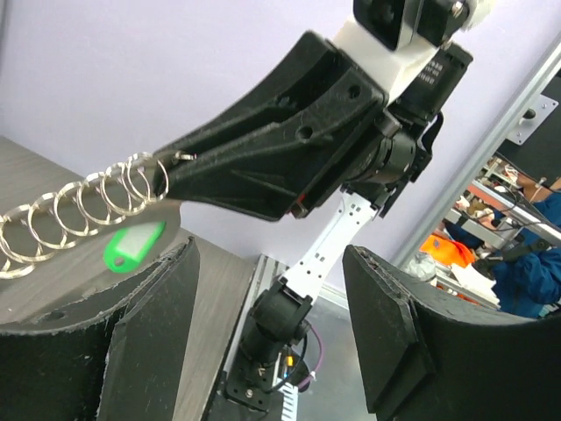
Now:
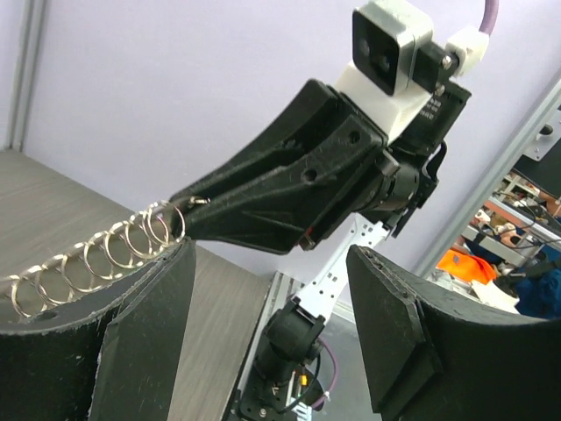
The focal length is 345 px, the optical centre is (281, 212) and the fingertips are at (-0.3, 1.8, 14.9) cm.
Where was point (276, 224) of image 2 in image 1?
[267, 187]
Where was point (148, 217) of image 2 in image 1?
[127, 170]
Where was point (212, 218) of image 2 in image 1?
[199, 175]
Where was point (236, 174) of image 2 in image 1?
[225, 130]
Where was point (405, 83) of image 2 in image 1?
[409, 37]
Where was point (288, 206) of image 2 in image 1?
[280, 169]
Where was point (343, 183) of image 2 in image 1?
[340, 143]
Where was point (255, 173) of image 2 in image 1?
[246, 130]
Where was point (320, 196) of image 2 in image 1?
[315, 158]
